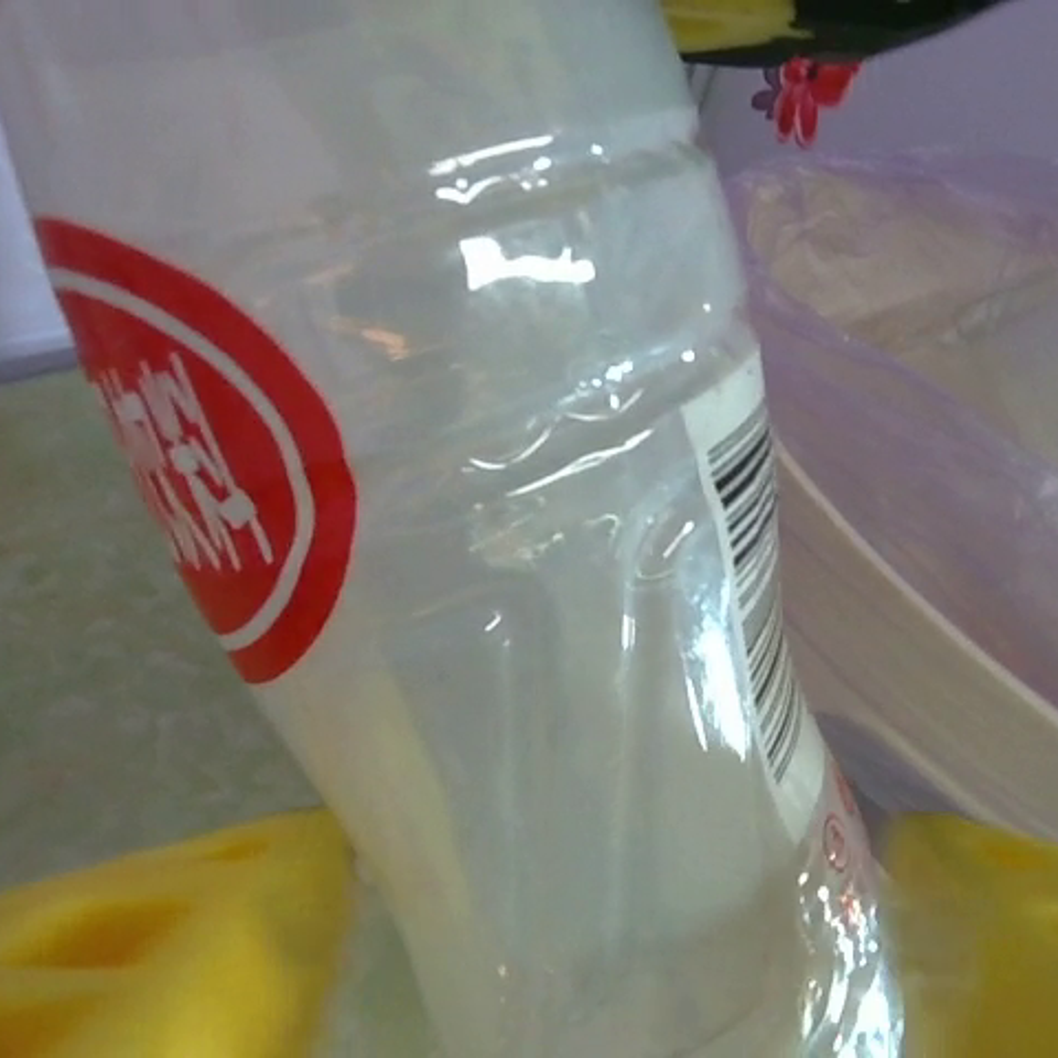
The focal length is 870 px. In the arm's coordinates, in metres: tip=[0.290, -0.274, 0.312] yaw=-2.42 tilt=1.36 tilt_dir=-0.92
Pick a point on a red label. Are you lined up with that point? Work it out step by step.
Red label: at (210, 474)
Where the gripper would land if lowered straight down: (616, 799)
Error right in the picture ~ -0.041 m
Error up in the picture ~ -0.005 m (measured parallel to the ground, though from here the point appears above the landing spot)
Picture right, in the arm's axes = (cos(yaw), sin(yaw)) = (cos(-2.42), sin(-2.42)) = (-0.751, -0.661)
Picture up, in the arm's axes = (-sin(yaw), cos(yaw)) = (0.661, -0.751)
Move = error right * picture right + error up * picture up = -0.041 * (-0.751, -0.661) + (-0.005) * (0.661, -0.751) = (0.027, 0.031) m
Target = tip + move = (0.290, -0.274) + (0.027, 0.031) = (0.317, -0.243) m
Distance to move = sqrt(0.027**2 + 0.031**2) = 0.041 m
Lined up (within 0.02 m)? 0.041 >= 0.02, so no
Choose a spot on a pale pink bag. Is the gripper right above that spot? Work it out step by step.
Pale pink bag: at (1048, 508)
Where the gripper would land if lowered straight down: (616, 799)
Error right in the picture ~ 0.065 m
Error up in the picture ~ 0.052 m
Picture right, in the arm's axes = (cos(yaw), sin(yaw)) = (cos(-2.42), sin(-2.42)) = (-0.751, -0.661)
Picture up, in the arm's axes = (-sin(yaw), cos(yaw)) = (0.661, -0.751)
Move = error right * picture right + error up * picture up = 0.065 * (-0.751, -0.661) + 0.052 * (0.661, -0.751) = (-0.014, -0.082) m
Target = tip + move = (0.290, -0.274) + (-0.014, -0.082) = (0.276, -0.356) m
Distance to move = sqrt((-0.014)**2 + (-0.082)**2) = 0.083 m
Lined up (within 0.02 m)? 0.083 >= 0.02, so no
